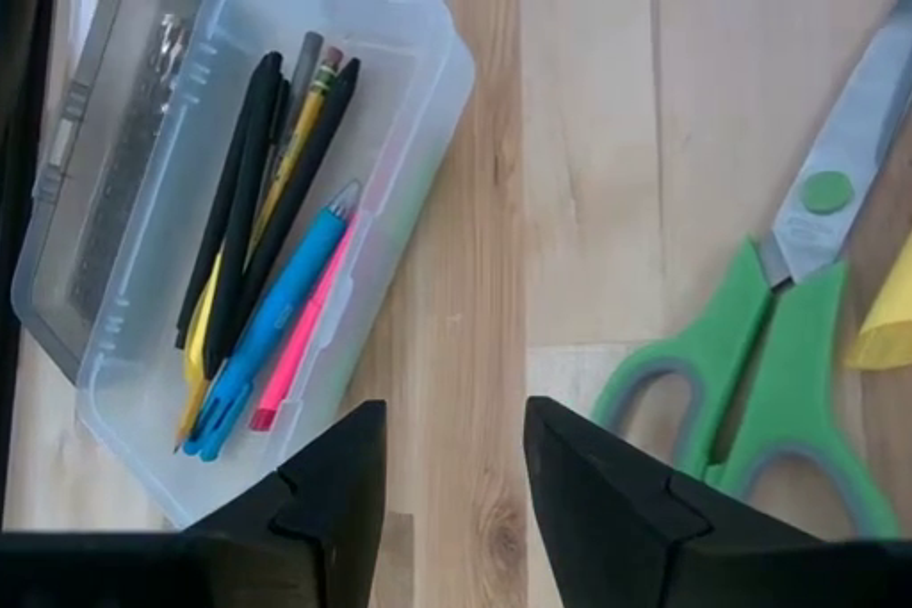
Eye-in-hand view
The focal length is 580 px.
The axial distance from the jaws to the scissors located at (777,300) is 4.5 centimeters.
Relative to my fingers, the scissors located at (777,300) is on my right.
